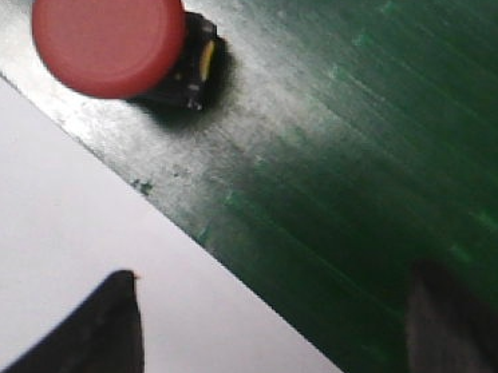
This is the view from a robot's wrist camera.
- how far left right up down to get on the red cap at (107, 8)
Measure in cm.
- The move is 4.6cm to the left and 4.2cm up.
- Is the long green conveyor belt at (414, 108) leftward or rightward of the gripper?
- The long green conveyor belt at (414, 108)? right.
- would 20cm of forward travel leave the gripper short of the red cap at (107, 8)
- no
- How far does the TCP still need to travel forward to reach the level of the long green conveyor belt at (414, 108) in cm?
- Around 12.2cm to go.
